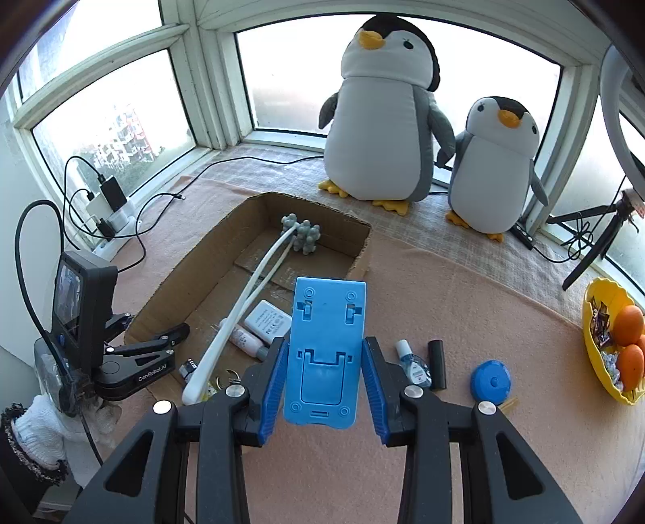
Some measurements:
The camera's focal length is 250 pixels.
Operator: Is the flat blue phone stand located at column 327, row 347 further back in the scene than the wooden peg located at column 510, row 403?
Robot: no
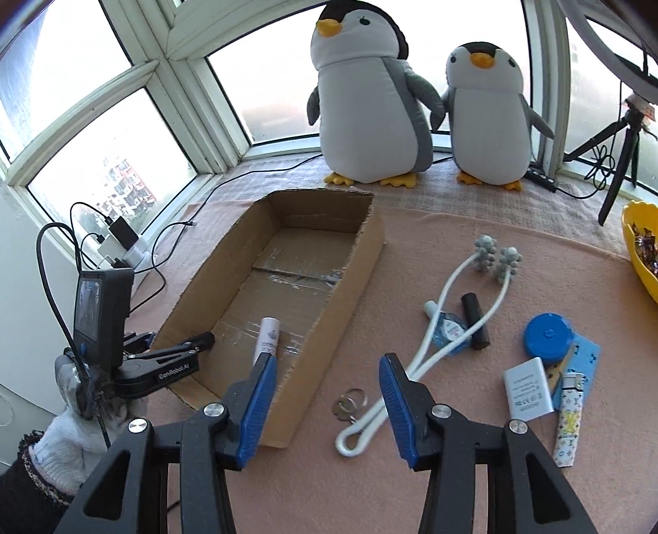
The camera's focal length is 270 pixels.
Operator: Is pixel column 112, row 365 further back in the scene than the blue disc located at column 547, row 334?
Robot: no
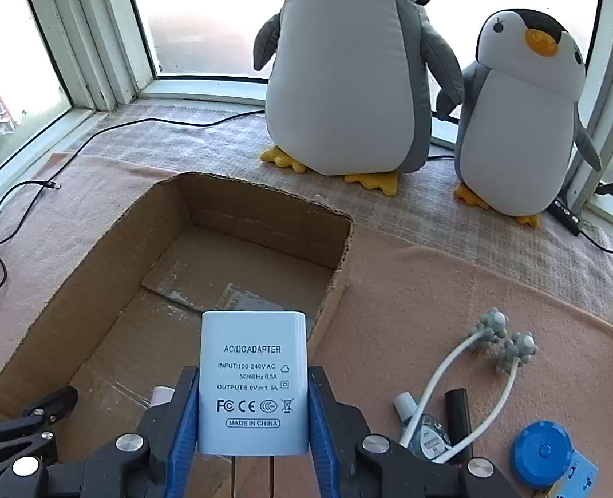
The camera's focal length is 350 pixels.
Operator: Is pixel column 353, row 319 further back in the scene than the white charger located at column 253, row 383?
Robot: yes
